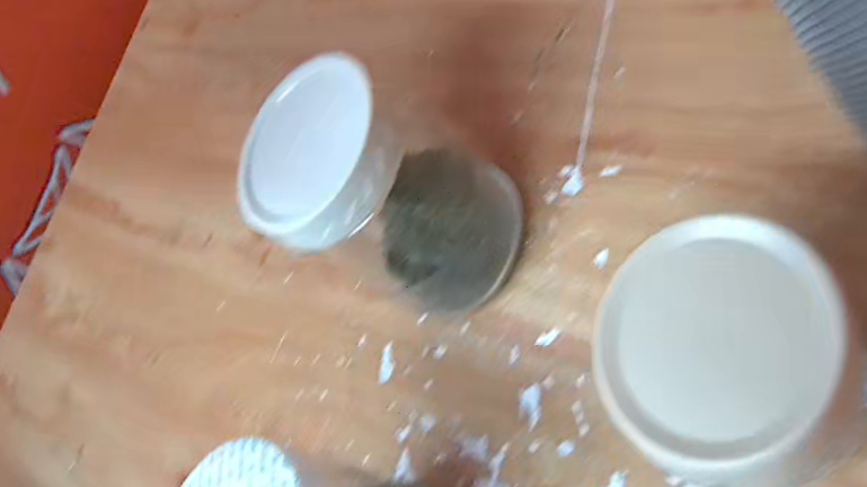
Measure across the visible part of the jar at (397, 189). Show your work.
True size ≈ 14.1 cm
Edge pixels: (255, 121), (519, 248)
Size in pixels = √((519 - 255)² + (248 - 121)²) = 293 px
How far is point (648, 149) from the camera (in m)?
0.38
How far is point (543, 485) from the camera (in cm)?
34.6
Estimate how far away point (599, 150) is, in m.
0.39
